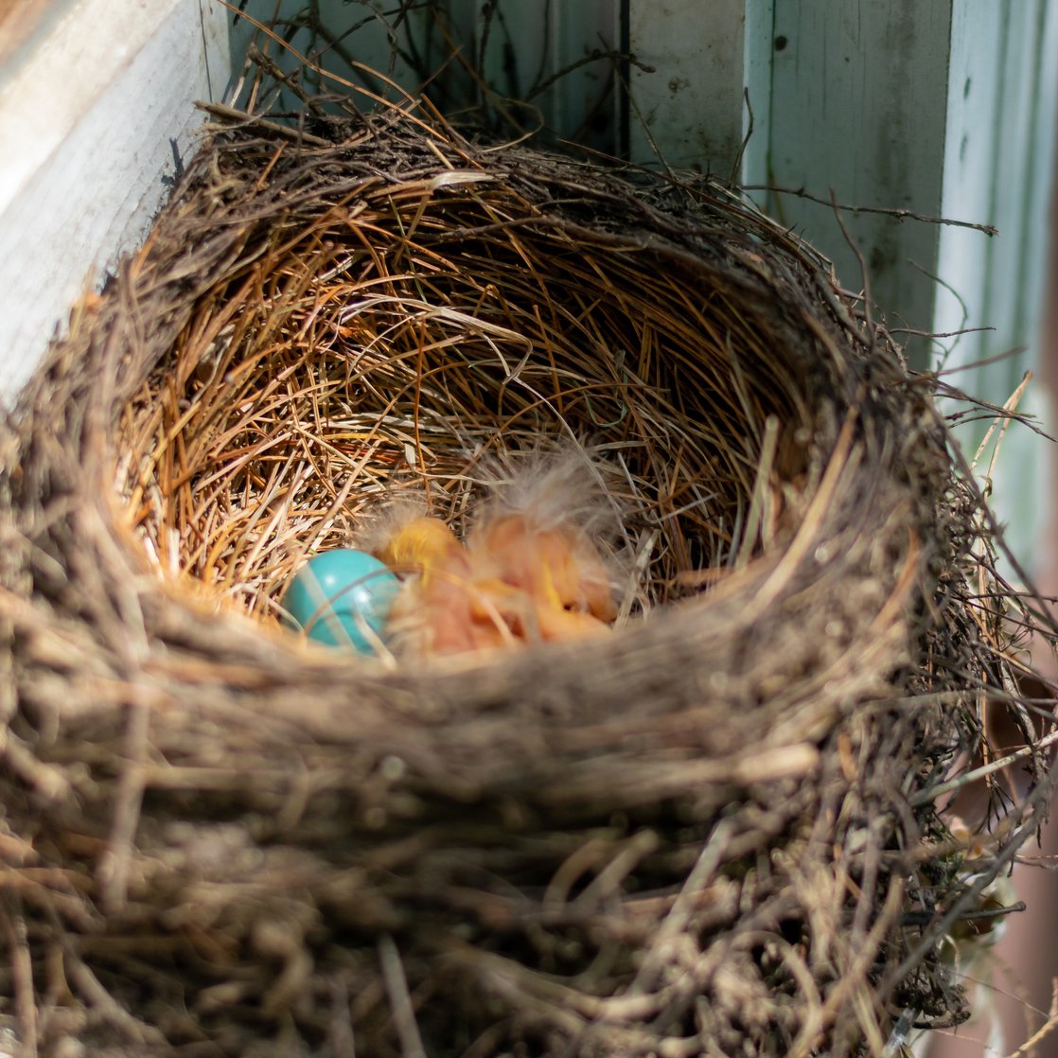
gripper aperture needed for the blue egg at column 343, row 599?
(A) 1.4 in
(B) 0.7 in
B
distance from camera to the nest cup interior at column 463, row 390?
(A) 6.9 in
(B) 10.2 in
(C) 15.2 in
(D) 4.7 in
C
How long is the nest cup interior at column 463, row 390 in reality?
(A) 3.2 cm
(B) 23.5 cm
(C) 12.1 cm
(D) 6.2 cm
C
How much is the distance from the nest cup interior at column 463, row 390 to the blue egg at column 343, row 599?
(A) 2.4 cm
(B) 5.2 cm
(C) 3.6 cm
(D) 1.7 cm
B
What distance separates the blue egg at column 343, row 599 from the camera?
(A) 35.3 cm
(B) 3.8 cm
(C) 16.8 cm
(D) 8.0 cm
A
